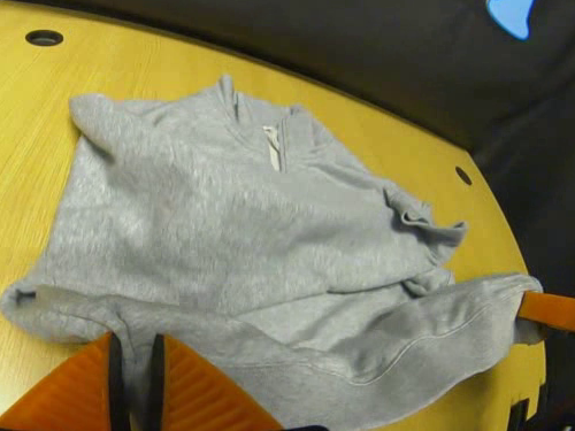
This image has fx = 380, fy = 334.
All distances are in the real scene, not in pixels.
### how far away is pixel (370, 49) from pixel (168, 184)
The Euclidean distance from pixel (168, 184) to pixel (370, 49) measures 49 centimeters.

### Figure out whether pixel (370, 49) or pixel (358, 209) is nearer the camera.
Between pixel (358, 209) and pixel (370, 49), the lens is nearest to pixel (358, 209).

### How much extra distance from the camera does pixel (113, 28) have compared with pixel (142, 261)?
With pixel (142, 261) set to zero depth, pixel (113, 28) sits at 23 centimeters.

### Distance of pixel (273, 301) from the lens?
The camera sees pixel (273, 301) at a depth of 28 centimeters.

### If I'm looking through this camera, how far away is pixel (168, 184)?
The z-distance from the camera to pixel (168, 184) is 24 centimeters.

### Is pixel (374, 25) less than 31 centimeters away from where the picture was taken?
no

